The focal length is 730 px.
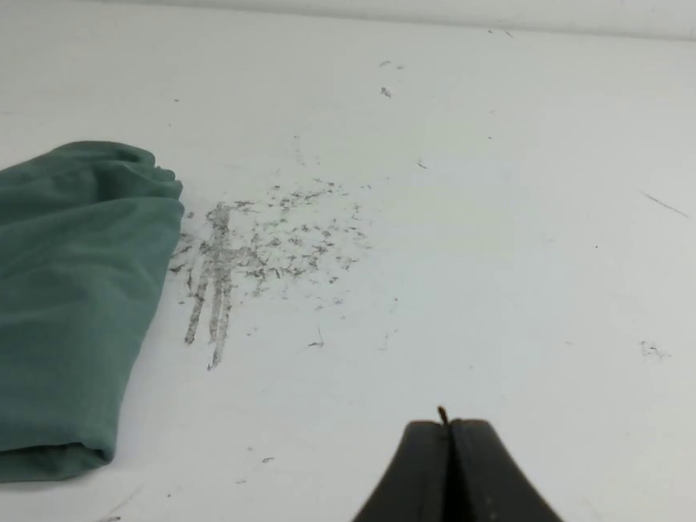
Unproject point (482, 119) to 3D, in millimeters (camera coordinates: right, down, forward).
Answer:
(99, -104, 532)

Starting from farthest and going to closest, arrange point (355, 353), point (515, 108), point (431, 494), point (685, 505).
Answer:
1. point (515, 108)
2. point (355, 353)
3. point (685, 505)
4. point (431, 494)

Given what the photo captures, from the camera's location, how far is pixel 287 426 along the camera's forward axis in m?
0.303

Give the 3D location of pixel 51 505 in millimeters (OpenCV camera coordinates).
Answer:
(-107, 89, 277)

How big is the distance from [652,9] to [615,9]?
3.3 centimetres

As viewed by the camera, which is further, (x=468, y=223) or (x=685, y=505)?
(x=468, y=223)

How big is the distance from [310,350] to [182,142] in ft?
0.707

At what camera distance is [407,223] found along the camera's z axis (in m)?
0.428

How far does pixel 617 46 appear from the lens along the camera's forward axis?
0.658 metres

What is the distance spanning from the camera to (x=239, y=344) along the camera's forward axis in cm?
34.8

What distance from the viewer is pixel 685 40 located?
0.672 m

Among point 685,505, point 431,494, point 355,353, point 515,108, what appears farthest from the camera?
point 515,108

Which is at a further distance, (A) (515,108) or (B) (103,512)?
(A) (515,108)

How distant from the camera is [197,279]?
15.33 inches

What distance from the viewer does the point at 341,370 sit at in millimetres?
332

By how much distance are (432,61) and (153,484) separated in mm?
450

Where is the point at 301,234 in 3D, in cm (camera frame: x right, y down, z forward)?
(-2.6, -1.5, 41.2)

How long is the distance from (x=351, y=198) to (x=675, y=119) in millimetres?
273

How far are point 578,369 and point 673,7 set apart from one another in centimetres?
48.6

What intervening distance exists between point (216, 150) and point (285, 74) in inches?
5.37

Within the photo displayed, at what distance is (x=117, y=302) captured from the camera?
0.336 meters

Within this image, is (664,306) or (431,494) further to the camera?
(664,306)

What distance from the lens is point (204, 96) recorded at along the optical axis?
55.8cm
